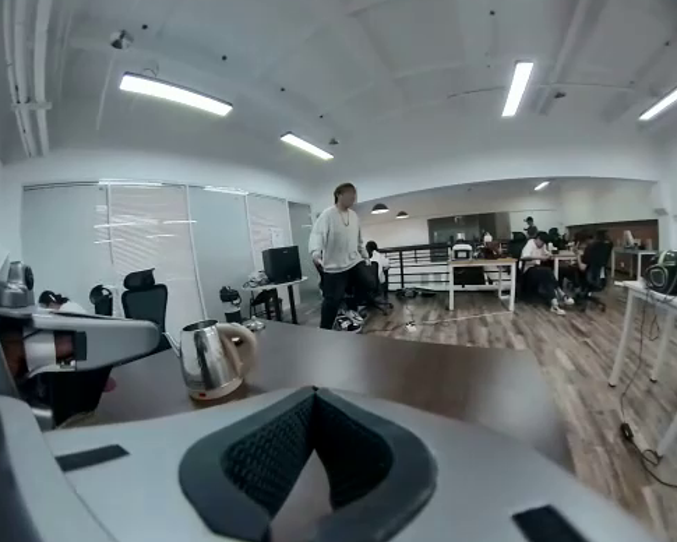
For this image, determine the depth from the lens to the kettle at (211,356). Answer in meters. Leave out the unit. 0.419
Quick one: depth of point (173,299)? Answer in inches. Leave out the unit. 93.3
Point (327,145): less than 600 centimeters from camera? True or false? true
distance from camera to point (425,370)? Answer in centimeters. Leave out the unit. 47.6
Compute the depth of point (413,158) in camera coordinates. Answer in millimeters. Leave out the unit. 4066
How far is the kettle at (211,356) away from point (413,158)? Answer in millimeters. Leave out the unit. 4819
